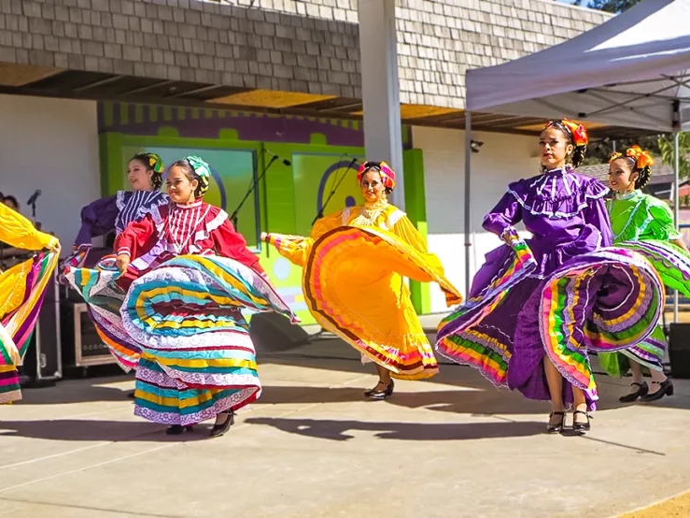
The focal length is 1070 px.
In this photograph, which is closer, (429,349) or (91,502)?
(91,502)

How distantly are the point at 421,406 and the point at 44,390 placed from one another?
3314mm

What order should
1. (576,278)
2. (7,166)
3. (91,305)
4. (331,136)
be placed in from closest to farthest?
(576,278), (91,305), (7,166), (331,136)

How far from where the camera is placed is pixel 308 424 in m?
6.39

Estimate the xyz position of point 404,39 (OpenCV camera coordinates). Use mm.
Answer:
(724, -2660, 12977)

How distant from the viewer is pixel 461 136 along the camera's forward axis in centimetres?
1657

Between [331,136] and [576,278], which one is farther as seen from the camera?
[331,136]

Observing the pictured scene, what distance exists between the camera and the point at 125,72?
10.2 m

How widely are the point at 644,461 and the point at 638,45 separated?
13.8 feet

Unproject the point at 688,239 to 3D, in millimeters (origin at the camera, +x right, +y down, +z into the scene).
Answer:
(6259, -349, 19687)

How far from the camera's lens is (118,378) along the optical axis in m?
9.29

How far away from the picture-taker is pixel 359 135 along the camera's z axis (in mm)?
14786

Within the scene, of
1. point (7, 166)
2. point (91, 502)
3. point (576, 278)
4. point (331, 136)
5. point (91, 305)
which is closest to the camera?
point (91, 502)

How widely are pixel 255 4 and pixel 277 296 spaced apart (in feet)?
20.7

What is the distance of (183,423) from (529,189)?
2316 millimetres

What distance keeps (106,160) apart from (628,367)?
6519mm

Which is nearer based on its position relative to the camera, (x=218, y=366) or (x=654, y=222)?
(x=218, y=366)

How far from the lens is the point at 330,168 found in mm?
14480

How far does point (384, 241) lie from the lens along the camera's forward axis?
270 inches

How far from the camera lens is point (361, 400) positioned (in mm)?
7354

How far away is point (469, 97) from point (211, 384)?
4.50m

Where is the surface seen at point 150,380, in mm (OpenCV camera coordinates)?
(-1097, 683, 5981)

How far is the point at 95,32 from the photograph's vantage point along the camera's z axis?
9953 mm
